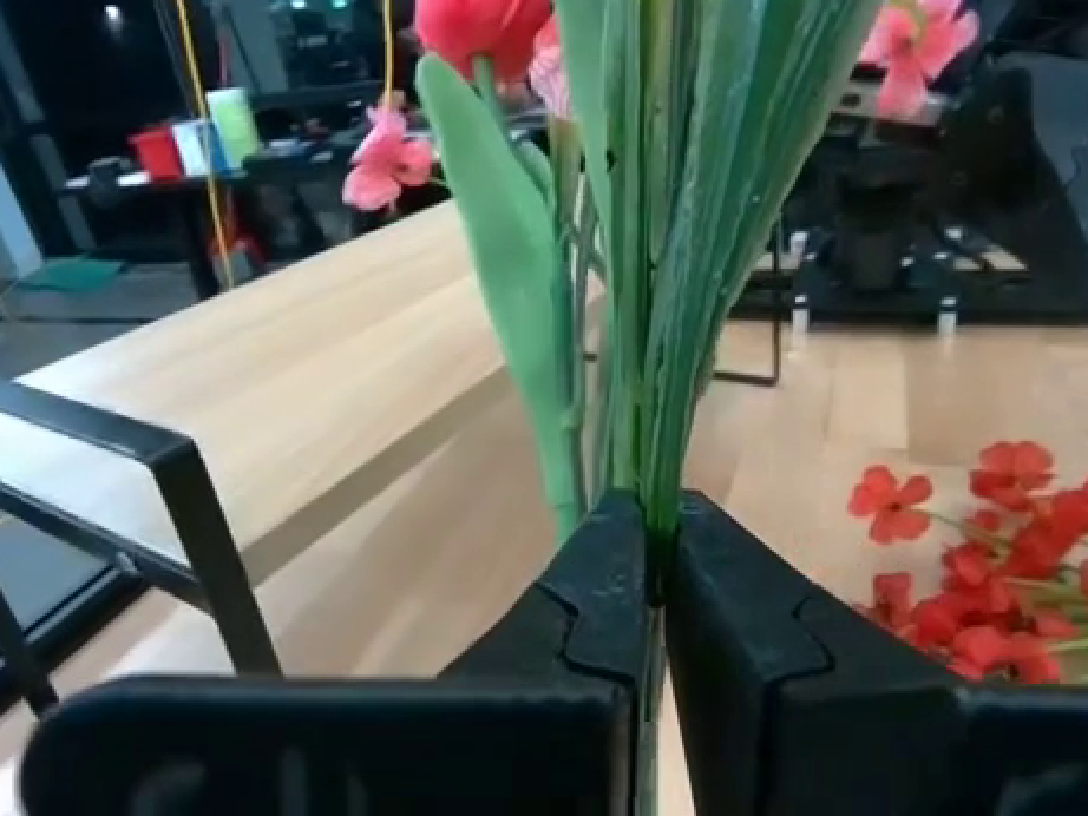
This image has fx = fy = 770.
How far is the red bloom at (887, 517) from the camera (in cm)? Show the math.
True size ≈ 3.0 cm
Opposite edges: (881, 543), (897, 481)
Size in the image = √((897 − 881)² + (543 − 481)²) = 64 px
Depth = focal length × true size ÷ size in the image = 770 × 3.0 ÷ 64 = 36.1 cm
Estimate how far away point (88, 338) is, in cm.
333.3
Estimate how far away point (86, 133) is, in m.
3.841
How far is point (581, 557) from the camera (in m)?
0.083
